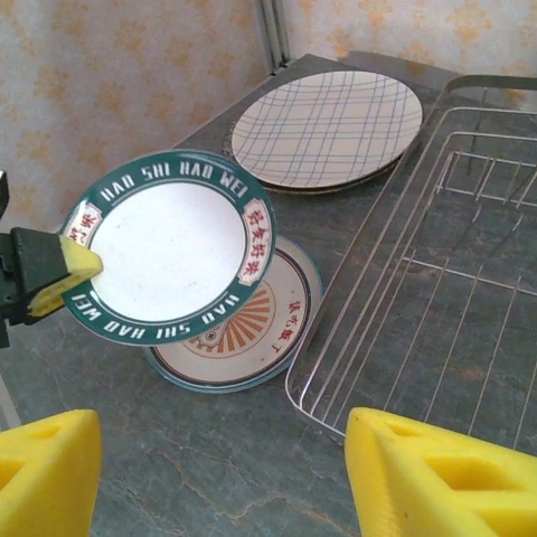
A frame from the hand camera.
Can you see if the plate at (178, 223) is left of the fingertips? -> yes
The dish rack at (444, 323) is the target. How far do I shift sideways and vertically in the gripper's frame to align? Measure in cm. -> right by 21.0 cm and down by 15.7 cm
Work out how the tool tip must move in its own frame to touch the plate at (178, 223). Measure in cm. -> left by 3.7 cm, down by 5.9 cm and forward by 28.2 cm
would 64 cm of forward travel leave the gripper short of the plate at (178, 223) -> no
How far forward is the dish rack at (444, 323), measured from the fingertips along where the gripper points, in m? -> ~0.276 m
